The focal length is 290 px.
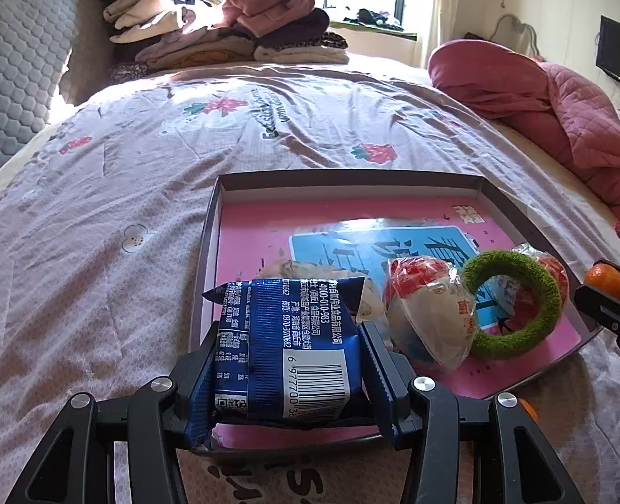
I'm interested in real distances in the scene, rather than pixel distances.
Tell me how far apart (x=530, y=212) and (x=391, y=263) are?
288 millimetres

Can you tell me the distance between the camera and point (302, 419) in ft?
0.273

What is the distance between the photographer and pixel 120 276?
7.27 inches

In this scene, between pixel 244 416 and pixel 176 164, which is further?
pixel 176 164

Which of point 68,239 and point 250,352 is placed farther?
point 68,239

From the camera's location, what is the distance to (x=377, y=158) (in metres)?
0.363

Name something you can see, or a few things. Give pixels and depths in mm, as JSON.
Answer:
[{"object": "shallow box lid", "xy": [348, 180], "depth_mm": 277}, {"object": "blue snack packet", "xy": [287, 344], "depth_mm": 93}]

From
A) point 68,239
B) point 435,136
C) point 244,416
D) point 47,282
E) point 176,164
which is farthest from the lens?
point 435,136

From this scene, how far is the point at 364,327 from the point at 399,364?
2.1 centimetres

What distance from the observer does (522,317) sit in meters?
0.164

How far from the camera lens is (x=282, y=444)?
0.121 metres

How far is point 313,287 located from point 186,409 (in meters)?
0.062

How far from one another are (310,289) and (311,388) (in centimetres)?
3.7

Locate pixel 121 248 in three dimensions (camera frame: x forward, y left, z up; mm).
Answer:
(203, 155, 3)

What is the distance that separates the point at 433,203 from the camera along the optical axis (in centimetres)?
28.9

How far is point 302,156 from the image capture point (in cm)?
34.4

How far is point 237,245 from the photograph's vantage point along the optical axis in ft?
0.736

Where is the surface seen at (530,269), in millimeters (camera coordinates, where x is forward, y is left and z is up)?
(145, -141, -11)
